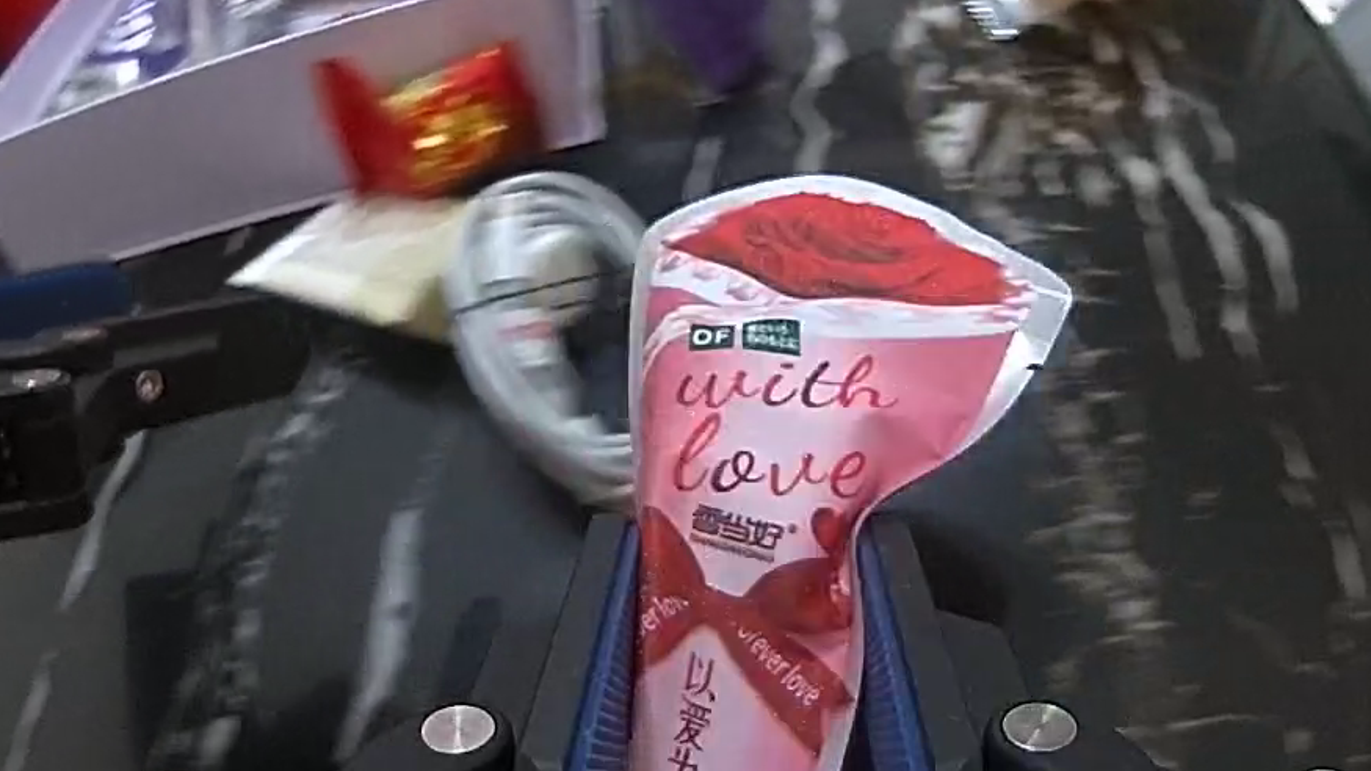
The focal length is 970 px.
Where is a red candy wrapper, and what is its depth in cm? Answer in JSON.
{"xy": [423, 140], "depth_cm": 23.5}
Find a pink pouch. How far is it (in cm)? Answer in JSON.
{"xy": [832, 337], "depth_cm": 13.6}
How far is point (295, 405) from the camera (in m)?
0.23
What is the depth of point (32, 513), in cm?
9.3
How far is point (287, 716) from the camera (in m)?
0.17
